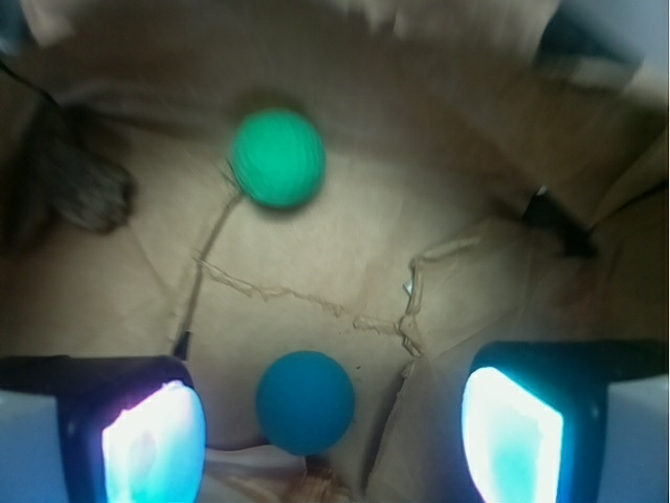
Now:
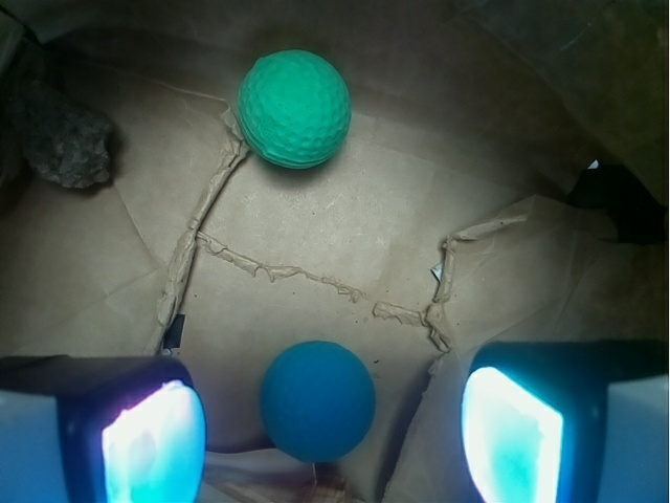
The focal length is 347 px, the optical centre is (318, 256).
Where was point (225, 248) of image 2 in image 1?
[224, 274]
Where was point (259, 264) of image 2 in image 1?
[253, 287]
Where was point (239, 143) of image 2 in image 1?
[233, 185]
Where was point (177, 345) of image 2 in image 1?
[186, 358]
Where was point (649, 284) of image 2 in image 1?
[594, 293]
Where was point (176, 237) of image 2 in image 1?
[182, 266]
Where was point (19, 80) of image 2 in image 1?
[44, 137]
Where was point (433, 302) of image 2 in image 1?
[406, 313]
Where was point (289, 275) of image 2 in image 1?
[280, 294]
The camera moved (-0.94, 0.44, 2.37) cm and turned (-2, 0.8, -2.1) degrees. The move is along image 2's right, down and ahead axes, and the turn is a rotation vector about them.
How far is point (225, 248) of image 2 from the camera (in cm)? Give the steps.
Same point in image 1: (224, 274)
Lens distortion: small
Corrected for the turn = (224, 274) rotated by (2, -0.8, 2.1) degrees = (219, 258)
Parallax in y = 258 - 248 = 10 px
Pixels from centre = 258 - 256 = 2 px
Depth = (focal length × move down - pixels from centre × move ahead) / parallax = (347 × 0.44 - 2 × 2.37) / 10 = (152.68 - 4.74) / 10 = 147.94 / 10 = 14.8 cm
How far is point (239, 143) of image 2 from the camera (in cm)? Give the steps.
Same point in image 1: (233, 185)
Lens distortion: small
Corrected for the turn = (233, 185) rotated by (2, -0.8, 2.1) degrees = (230, 169)
Parallax in y = 169 - 143 = 26 px
Pixels from centre = 169 - 256 = -87 px
Depth = (focal length × move down - pixels from centre × move ahead) / parallax = (347 × 0.44 - (-87) × 2.37) / 26 = (152.68 - (-206.19)) / 26 = 358.87 / 26 = 13.8 cm
